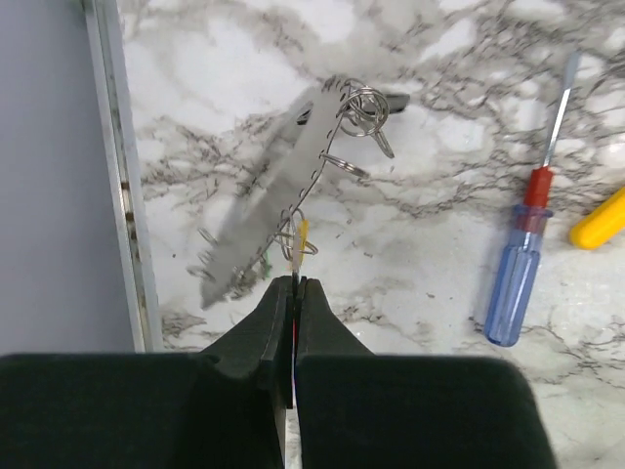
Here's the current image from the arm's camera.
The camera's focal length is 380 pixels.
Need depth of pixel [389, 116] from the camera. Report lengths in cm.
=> 27.1
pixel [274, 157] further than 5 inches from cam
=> Yep
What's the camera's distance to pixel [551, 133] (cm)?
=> 25.5
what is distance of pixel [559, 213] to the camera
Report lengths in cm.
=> 26.0
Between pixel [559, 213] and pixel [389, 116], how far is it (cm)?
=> 13.4
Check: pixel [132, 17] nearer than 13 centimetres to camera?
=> Nope
